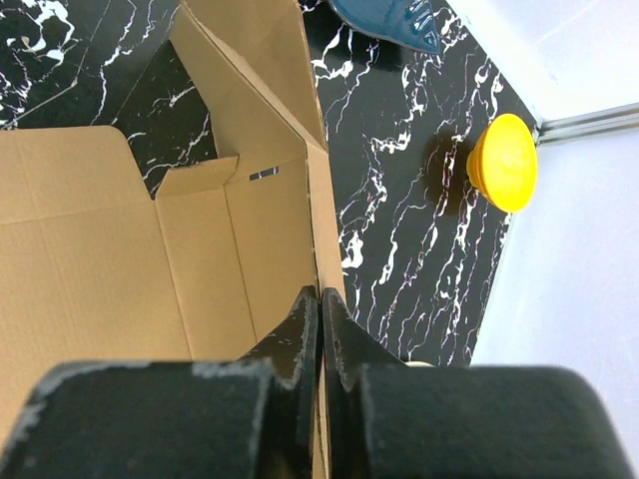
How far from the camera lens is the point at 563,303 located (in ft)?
1.789

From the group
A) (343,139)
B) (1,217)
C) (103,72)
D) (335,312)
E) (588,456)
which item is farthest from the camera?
(343,139)

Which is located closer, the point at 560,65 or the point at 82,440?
the point at 82,440

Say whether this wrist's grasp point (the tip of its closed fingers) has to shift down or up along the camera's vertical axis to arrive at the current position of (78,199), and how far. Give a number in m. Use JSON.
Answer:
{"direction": "up", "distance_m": 0.051}

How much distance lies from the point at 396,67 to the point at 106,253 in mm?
362

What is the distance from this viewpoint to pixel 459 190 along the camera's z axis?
520 mm

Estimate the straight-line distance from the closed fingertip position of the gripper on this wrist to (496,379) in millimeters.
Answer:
118

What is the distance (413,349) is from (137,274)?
327 millimetres

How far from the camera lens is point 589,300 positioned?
52.3cm

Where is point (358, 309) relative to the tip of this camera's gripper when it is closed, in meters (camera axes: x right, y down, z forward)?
(0.040, 0.052, 0.276)

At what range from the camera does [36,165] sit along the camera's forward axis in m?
0.259

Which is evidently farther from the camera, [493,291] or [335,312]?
[493,291]

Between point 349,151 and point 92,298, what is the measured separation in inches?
10.73

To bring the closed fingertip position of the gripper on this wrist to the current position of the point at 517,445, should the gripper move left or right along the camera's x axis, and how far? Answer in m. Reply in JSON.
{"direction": "right", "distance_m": 0.017}

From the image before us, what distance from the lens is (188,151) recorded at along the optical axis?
0.317m

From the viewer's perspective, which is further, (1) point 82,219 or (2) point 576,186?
(2) point 576,186

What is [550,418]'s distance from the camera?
0.030m

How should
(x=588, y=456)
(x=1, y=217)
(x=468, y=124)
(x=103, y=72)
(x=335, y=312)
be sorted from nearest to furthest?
(x=588, y=456)
(x=335, y=312)
(x=1, y=217)
(x=103, y=72)
(x=468, y=124)

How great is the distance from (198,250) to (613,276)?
0.529 metres

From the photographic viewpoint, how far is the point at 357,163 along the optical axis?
419mm

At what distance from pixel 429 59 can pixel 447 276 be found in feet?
0.901

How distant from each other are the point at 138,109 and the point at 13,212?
0.364 ft

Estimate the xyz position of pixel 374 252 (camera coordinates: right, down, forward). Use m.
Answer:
(0.057, 0.010, 0.436)

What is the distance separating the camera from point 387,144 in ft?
1.457

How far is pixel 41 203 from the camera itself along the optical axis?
0.858 feet

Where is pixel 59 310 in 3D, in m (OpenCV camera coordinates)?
(-0.183, 0.047, 0.269)

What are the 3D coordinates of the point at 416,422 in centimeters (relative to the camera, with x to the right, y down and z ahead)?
(0.7, 1.4, 3.0)
